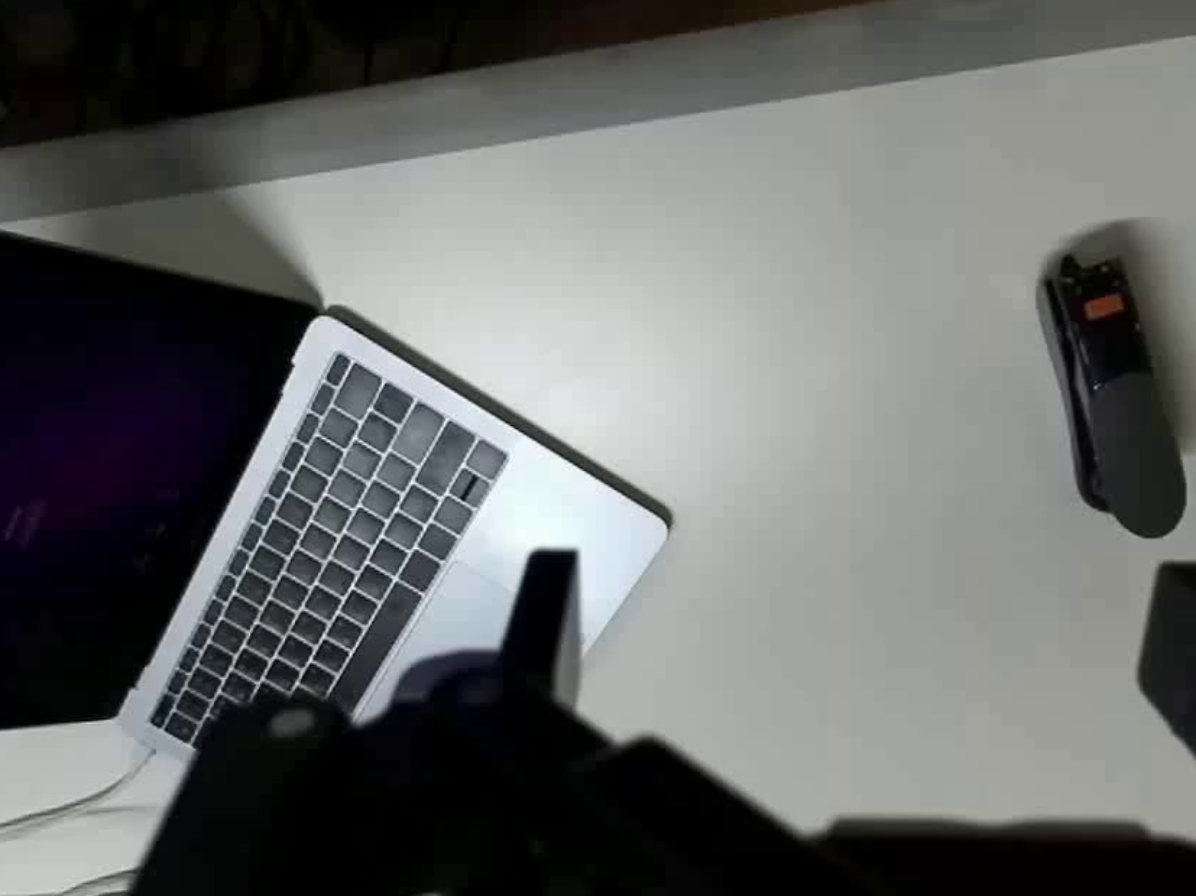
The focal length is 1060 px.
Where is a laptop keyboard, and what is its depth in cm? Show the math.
Position in the image: (379, 487)
Edges: (242, 537), (408, 622)
Size in pixels = sqrt((408 - 242)^2 + (622 - 537)^2) = 186 px
Physical size ≈ 10.4 cm
Distance from the camera = focal length * physical size / size in pixels = 1060 * 10.4 / 186 = 59.3 cm
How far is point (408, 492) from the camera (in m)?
0.577
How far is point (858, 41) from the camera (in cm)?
48.9
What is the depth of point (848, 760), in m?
0.625
